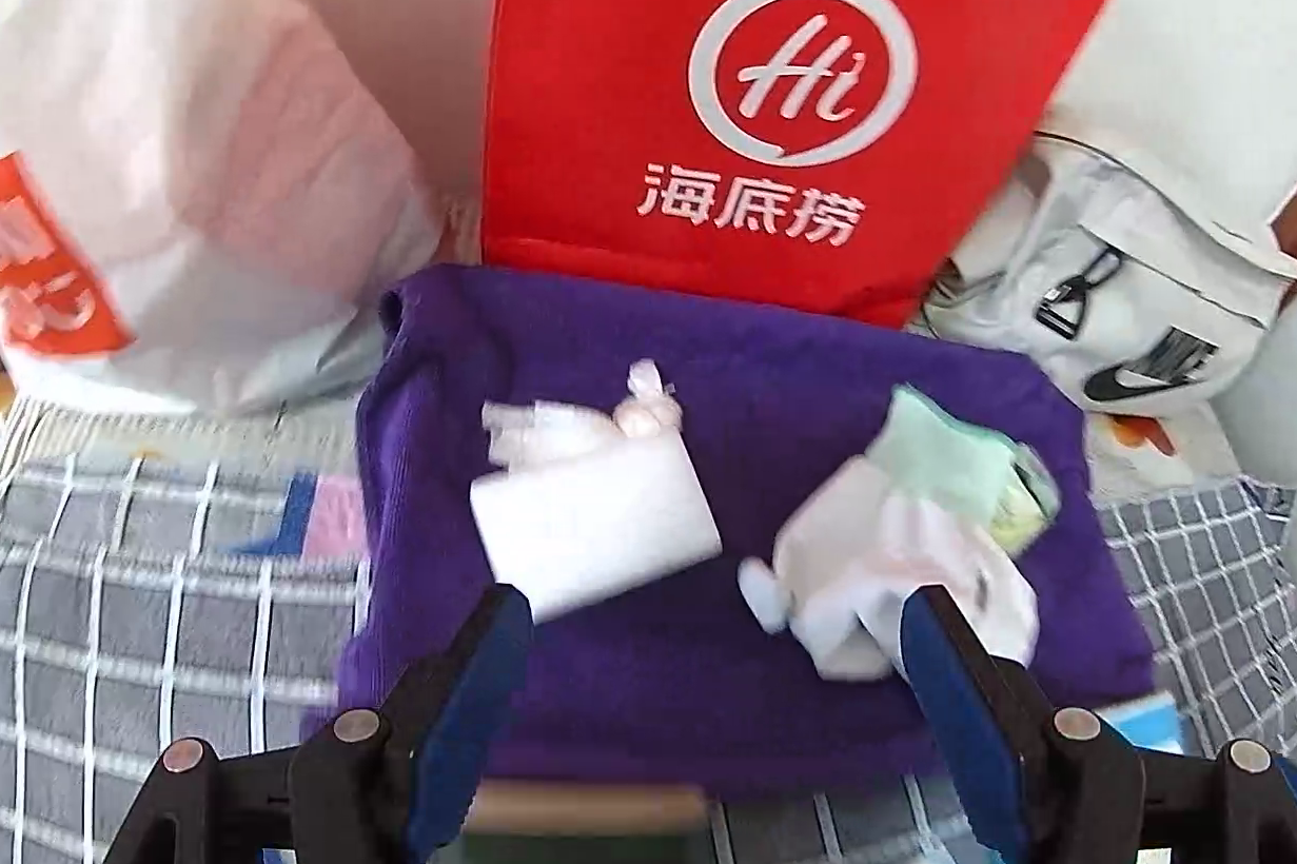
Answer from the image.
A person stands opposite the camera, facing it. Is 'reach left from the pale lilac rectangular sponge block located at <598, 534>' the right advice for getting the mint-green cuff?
yes
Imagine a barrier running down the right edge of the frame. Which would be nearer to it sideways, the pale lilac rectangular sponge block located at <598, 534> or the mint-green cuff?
the mint-green cuff
